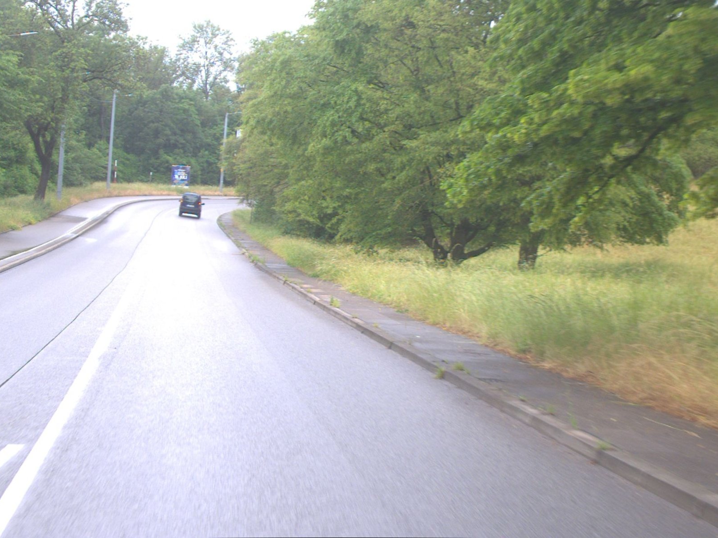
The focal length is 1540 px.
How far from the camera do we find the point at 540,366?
1772cm

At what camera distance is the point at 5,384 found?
1505 centimetres

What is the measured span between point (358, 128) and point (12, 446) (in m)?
35.4

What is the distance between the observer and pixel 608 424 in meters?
12.1

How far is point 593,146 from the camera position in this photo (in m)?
16.2

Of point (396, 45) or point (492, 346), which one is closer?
point (492, 346)

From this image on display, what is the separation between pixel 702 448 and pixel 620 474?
1.19 metres

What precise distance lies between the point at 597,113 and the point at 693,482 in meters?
6.31

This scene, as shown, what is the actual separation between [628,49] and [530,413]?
4440mm

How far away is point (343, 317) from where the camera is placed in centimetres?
2738

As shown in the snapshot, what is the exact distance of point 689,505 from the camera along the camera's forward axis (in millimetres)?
8675

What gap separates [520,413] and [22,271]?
29.9 metres

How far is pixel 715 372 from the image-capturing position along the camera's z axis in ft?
41.7

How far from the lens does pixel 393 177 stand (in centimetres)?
5349

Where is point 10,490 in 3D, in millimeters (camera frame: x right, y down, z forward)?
(-2072, 1307, 9103)

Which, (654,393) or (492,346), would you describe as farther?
(492,346)

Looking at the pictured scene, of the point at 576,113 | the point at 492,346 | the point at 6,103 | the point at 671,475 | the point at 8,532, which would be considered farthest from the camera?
the point at 6,103

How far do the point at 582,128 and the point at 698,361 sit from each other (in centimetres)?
263

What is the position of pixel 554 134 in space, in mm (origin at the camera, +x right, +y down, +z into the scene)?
(1911, -1305, 15034)

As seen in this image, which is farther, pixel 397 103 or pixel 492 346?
pixel 397 103

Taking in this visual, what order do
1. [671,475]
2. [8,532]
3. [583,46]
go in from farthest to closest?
[583,46]
[671,475]
[8,532]

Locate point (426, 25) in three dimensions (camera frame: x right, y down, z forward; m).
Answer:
(2.02, -7.28, 46.27)

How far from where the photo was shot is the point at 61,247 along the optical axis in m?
56.7
